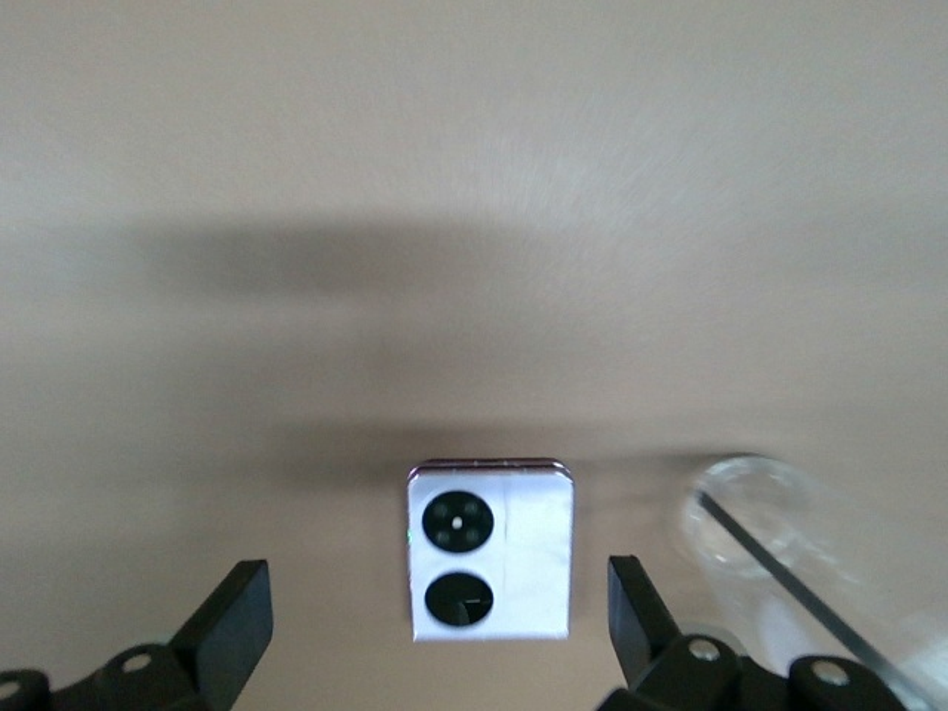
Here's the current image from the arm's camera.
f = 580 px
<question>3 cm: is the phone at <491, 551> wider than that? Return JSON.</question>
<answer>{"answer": true}</answer>
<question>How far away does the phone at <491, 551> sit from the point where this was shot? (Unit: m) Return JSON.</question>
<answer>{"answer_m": 0.256}</answer>
